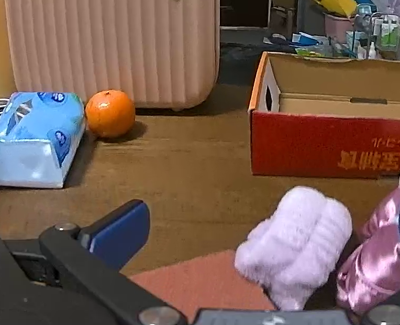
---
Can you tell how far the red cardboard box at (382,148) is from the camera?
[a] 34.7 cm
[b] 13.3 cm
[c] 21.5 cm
a
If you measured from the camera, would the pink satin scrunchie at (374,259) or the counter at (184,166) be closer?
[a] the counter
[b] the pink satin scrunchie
b
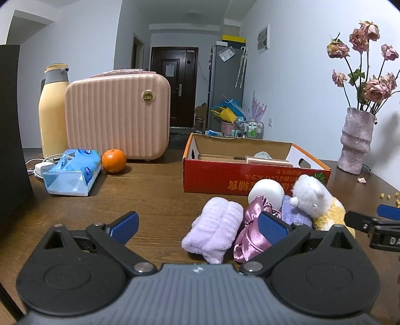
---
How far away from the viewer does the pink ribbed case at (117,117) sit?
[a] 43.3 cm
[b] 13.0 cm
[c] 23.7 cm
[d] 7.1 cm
a
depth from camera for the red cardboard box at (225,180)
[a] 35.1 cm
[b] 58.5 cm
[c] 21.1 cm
a
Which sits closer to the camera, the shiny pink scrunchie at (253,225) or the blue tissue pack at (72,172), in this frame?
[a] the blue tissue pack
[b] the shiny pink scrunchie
b
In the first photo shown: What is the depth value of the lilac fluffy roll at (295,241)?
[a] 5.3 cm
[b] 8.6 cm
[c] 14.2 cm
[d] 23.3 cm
d
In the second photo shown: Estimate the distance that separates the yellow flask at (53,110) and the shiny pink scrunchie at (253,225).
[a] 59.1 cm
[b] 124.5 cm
a
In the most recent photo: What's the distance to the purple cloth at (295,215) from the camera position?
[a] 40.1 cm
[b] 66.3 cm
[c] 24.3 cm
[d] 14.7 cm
c
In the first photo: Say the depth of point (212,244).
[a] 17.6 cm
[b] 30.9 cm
b
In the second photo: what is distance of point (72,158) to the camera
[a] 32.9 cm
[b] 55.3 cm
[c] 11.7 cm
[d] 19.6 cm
a
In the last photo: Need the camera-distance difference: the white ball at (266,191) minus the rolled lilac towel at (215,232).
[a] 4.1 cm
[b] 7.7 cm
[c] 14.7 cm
b
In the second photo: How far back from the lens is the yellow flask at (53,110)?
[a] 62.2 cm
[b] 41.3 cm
b
